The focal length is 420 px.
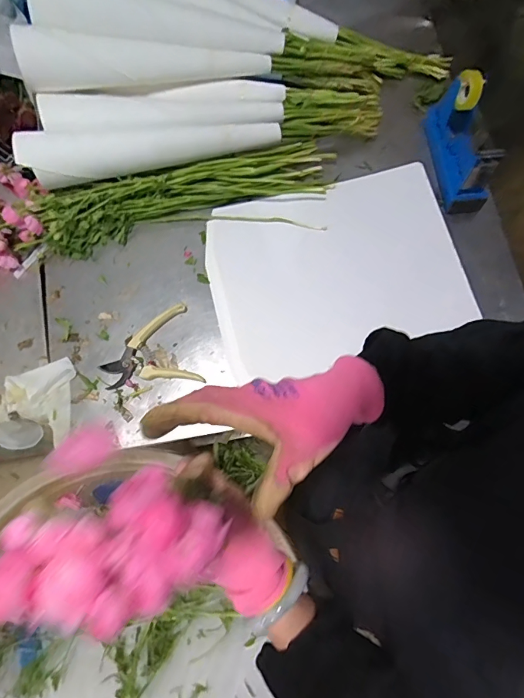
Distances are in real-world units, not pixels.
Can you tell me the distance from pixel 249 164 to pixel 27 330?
47.3 centimetres

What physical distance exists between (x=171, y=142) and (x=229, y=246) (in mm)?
203

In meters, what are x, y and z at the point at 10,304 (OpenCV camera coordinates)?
(-0.424, -0.074, 0.733)

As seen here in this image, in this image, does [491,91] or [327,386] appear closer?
[327,386]

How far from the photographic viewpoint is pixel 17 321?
726mm

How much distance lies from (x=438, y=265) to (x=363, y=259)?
0.414ft

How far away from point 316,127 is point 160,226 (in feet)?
1.081

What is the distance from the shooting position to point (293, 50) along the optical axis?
762 mm

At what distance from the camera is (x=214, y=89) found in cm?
76.2

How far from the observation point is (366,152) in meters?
0.782

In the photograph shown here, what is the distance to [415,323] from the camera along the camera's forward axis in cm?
72.6

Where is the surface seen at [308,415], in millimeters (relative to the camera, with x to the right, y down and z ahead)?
(32, 46, 284)

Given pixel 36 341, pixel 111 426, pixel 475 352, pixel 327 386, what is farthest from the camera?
pixel 36 341

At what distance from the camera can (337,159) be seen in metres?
0.767

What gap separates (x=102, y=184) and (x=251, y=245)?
0.263 metres

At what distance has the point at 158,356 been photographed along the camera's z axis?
2.244ft

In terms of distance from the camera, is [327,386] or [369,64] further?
[369,64]

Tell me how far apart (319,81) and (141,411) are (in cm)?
67.3

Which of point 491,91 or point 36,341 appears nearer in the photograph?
point 36,341

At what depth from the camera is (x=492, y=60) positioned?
3.481ft

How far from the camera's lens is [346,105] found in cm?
76.7

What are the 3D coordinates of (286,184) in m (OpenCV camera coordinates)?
(0.044, -0.287, 0.750)

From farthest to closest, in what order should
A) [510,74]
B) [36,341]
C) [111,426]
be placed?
[510,74] → [36,341] → [111,426]
